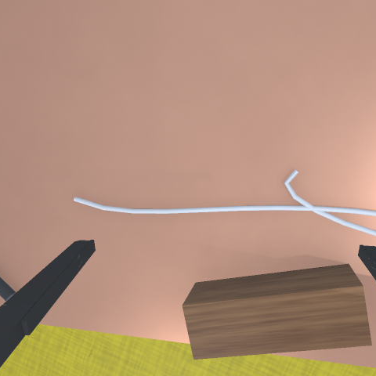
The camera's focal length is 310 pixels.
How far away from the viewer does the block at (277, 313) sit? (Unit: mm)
172mm.
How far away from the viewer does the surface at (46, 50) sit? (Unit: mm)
227mm.
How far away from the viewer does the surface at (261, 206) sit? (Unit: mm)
197mm.
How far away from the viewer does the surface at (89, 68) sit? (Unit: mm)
220mm.
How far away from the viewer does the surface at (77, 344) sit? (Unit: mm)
253mm.
